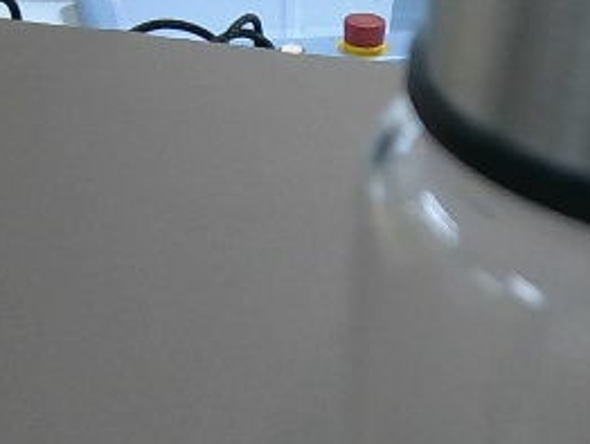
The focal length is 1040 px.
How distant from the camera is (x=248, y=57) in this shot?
49.2cm

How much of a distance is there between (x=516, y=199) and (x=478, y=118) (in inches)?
0.65

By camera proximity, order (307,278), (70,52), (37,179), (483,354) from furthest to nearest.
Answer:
(70,52)
(37,179)
(307,278)
(483,354)

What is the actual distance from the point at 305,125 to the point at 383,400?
18.7 centimetres

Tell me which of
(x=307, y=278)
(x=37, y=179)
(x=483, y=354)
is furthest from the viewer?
(x=37, y=179)

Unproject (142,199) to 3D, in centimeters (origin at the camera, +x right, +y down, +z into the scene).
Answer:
(-5.3, -0.8, 37.1)

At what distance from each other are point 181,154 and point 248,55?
0.106m

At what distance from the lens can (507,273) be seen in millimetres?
169

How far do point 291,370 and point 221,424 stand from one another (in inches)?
1.16

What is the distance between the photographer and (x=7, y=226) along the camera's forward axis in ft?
1.149

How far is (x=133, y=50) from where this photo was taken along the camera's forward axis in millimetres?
489

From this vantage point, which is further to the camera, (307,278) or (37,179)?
(37,179)

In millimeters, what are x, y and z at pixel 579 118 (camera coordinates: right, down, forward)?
(29, -10, 103)

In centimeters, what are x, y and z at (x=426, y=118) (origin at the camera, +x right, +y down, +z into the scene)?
(1.5, -1.2, 12.0)

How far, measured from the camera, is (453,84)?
0.113 m

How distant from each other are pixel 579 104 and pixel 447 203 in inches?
3.01

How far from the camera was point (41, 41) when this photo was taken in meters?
0.492

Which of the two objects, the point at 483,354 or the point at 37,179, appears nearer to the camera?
the point at 483,354

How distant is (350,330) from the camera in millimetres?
308

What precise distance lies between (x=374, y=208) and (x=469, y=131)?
24.0cm

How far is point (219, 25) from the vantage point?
0.738 metres

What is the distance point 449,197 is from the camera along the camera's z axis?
177 millimetres
